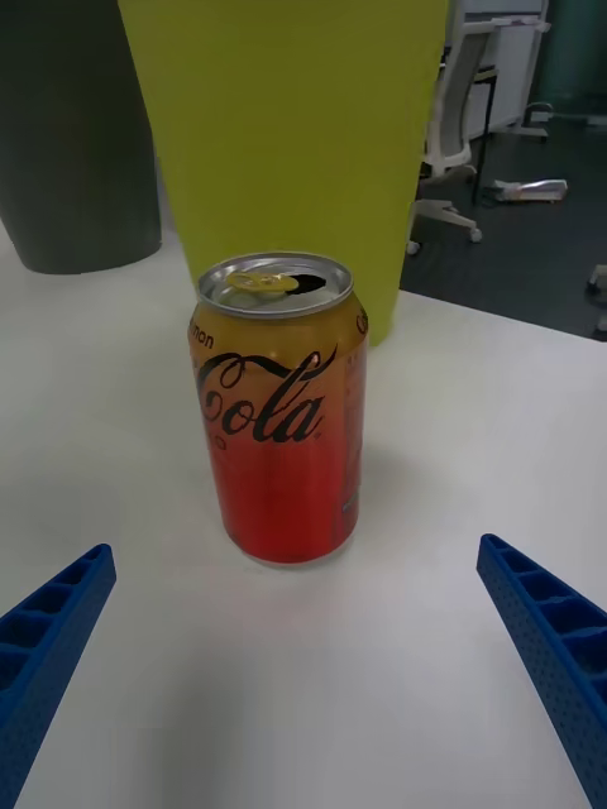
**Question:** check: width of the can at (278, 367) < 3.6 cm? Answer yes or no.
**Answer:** No

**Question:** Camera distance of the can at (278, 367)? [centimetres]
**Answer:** 16.1 cm

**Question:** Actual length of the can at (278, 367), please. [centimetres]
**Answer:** 13.3 cm

